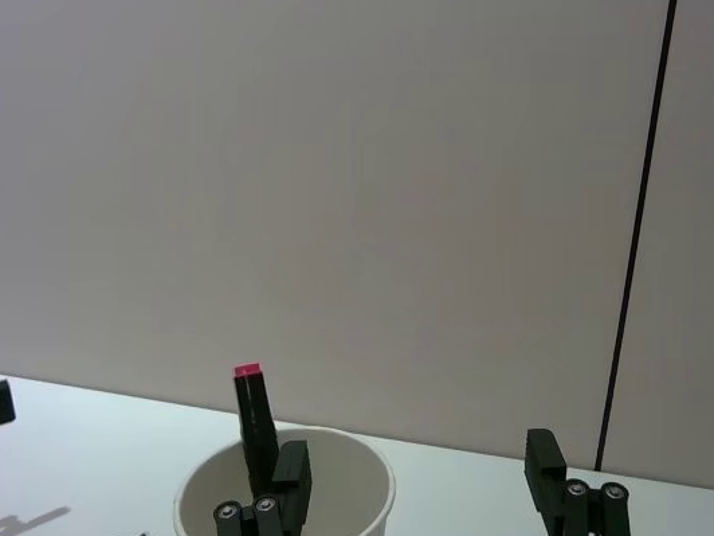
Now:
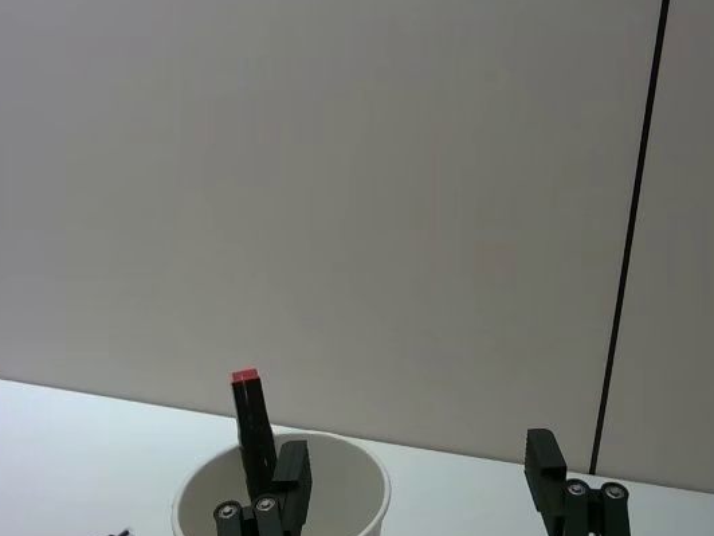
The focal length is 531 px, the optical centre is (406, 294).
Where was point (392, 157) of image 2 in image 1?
[396, 155]
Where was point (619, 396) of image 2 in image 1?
[623, 394]
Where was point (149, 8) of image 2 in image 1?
[153, 6]
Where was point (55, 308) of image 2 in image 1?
[61, 305]
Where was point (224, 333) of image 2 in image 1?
[229, 330]
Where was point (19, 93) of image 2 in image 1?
[24, 91]
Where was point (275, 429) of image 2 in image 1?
[279, 425]
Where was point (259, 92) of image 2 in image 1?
[263, 89]
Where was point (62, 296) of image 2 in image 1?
[68, 293]
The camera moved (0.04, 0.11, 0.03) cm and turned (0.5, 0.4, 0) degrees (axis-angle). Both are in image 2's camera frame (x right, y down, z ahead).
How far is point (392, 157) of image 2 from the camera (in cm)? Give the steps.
In image 1: (396, 155)
Lens distortion: small
Without the rotation = (396, 155) rotated by (-0.5, -0.4, 0) degrees = (392, 160)
Shift in y = 160 − 157 = 3 px, too small to triangulate
Depth by eye ≈ 36.6 cm
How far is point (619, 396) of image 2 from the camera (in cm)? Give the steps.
In image 1: (623, 394)
Lens distortion: small
Without the rotation = (623, 394) rotated by (-0.5, -0.4, 0) degrees = (619, 399)
Shift in y = 399 − 396 = 3 px, too small to triangulate
Depth by eye ≈ 38.1 cm
